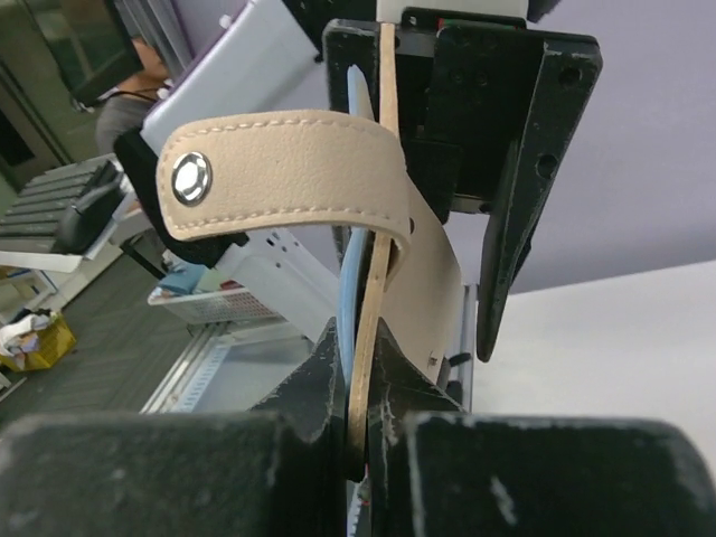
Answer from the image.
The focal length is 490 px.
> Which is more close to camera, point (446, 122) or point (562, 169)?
point (446, 122)
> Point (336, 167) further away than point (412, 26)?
No
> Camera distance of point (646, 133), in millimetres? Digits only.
603
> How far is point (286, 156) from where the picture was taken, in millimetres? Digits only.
86
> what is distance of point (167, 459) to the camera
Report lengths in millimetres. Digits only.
32
